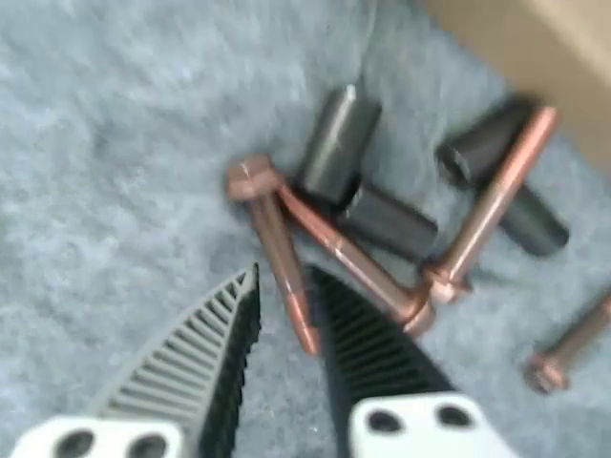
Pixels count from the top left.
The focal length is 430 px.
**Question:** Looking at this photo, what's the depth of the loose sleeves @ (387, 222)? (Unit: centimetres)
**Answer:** Roughly 13.7 centimetres from the viewpoint.

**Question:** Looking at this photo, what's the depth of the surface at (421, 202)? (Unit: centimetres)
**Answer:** Roughly 15.1 centimetres from the viewpoint.

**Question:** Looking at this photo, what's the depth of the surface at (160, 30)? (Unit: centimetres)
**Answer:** Roughly 12.2 centimetres from the viewpoint.

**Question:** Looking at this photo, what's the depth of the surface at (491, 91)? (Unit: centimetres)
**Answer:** Roughly 14.6 centimetres from the viewpoint.

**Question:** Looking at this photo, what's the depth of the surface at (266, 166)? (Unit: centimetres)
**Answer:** Roughly 13.1 centimetres from the viewpoint.

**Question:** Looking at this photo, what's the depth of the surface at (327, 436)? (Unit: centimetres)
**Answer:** Roughly 16.3 centimetres from the viewpoint.

